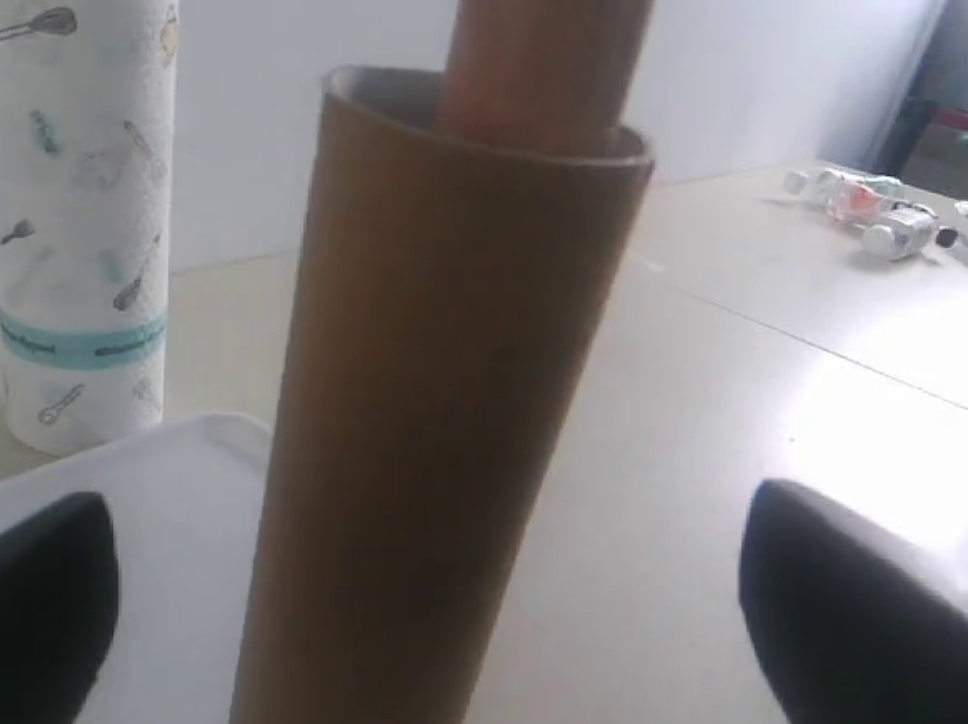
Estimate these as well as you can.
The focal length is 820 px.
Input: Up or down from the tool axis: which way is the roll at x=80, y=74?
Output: up
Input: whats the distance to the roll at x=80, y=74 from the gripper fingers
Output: about 12.7 inches
